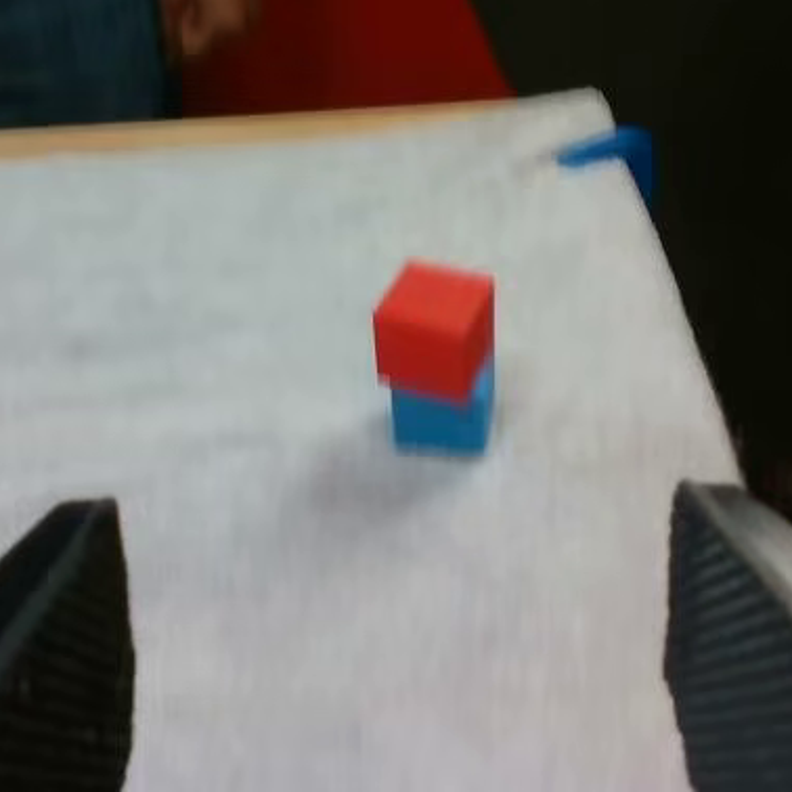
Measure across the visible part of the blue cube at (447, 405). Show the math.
Real size ≈ 4.2 cm
Opposite edges: (392, 405), (493, 405)
Size in the image = 493 - 392 = 101 px
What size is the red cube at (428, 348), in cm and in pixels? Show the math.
Real size ≈ 5.3 cm
Opposite edges: (417, 393), (448, 269)
Size in the image = √((448 - 417)² + (393 - 269)²) = 128 px
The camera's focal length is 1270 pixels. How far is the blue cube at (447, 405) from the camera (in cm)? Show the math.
Depth = focal length × real size / size in the image = 1270 × 4.2 / 101 = 52.8 cm
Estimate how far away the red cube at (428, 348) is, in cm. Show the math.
Depth = focal length × real size / size in the image = 1270 × 5.3 / 128 = 52.6 cm
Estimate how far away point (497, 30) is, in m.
1.093
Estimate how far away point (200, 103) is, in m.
1.129
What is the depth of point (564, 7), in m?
1.078
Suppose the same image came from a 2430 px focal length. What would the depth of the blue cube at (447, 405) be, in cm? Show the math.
Depth = focal length × real size / size in the image = 2430 × 4.2 / 101 = 101.0 cm
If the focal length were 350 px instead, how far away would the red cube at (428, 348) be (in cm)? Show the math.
Depth = focal length × real size / size in the image = 350 × 5.3 / 128 = 14.5 cm
